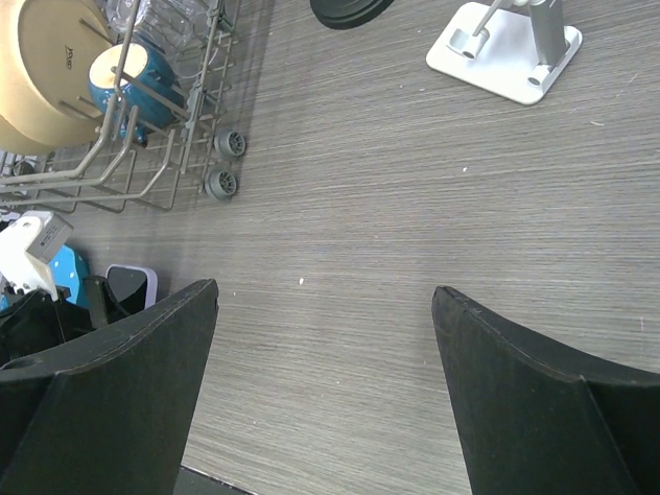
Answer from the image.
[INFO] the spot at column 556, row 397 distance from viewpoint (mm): 69
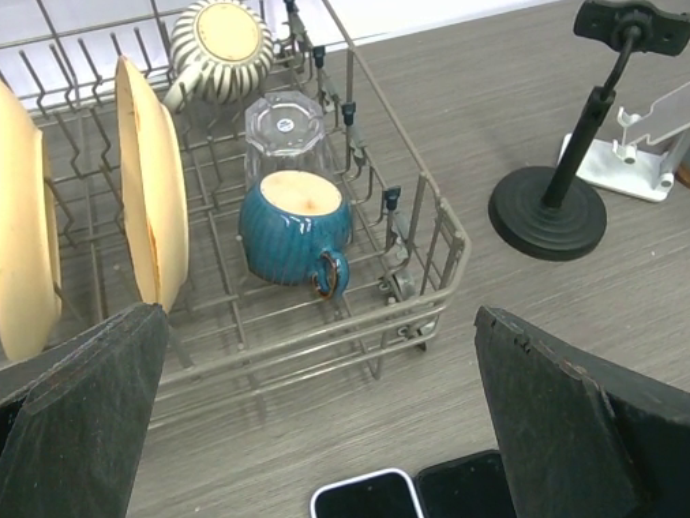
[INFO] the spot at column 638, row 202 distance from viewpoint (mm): 548
